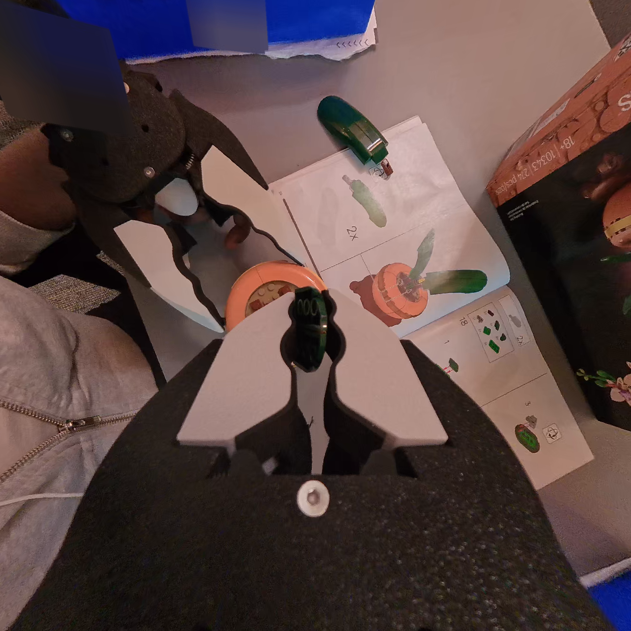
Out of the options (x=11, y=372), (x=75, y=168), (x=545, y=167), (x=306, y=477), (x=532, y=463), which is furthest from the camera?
(x=532, y=463)

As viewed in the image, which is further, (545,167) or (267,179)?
(267,179)

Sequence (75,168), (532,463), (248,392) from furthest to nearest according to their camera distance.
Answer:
1. (532,463)
2. (75,168)
3. (248,392)

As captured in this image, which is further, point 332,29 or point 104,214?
point 332,29

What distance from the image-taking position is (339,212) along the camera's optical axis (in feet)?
0.880

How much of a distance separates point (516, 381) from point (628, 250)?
0.457 feet

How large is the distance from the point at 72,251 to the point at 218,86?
248 mm

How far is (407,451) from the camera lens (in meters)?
0.061

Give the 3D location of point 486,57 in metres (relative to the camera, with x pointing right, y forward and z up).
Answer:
(0.180, 0.278, 0.272)

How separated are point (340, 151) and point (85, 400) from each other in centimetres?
32.9

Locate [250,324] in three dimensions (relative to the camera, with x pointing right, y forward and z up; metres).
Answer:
(-0.025, 0.101, -0.003)

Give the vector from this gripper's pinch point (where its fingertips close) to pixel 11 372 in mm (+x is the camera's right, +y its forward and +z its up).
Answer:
(-200, 32, -48)

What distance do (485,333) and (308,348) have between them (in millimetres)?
231

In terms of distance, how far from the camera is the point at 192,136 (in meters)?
0.159

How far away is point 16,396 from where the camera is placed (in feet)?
0.579

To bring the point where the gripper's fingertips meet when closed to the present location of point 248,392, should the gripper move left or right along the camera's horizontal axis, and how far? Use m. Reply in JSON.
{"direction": "left", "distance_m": 0.017}

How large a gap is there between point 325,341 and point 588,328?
266mm

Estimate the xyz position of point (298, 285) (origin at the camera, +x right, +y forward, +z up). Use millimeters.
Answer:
(-13, 193, 22)

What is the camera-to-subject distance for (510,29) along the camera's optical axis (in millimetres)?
280

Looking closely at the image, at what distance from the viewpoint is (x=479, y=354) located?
0.866 ft

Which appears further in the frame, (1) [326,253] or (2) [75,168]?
(1) [326,253]

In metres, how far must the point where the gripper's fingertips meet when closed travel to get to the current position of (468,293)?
0.189

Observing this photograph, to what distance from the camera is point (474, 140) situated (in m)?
0.275

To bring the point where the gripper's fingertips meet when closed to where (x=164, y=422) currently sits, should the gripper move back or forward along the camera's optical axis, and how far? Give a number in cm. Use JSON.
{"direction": "back", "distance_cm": 7.7}

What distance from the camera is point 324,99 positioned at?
0.876ft

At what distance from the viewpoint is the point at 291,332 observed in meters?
0.099

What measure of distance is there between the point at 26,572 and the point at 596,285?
43.9 centimetres
